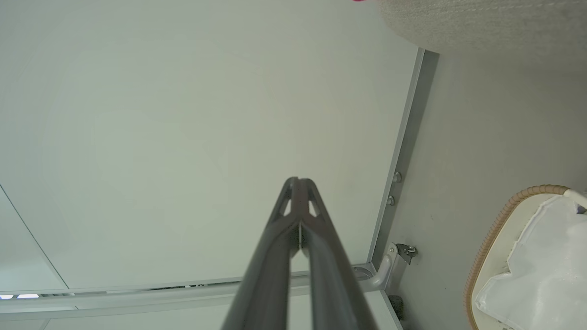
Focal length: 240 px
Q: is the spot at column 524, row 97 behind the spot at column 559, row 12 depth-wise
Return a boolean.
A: true
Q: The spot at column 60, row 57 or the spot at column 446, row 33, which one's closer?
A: In the comparison between the spot at column 446, row 33 and the spot at column 60, row 57, the closer to the camera is the spot at column 446, row 33.
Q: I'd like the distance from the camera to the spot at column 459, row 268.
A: From the lens, the spot at column 459, row 268 is about 62 cm away.
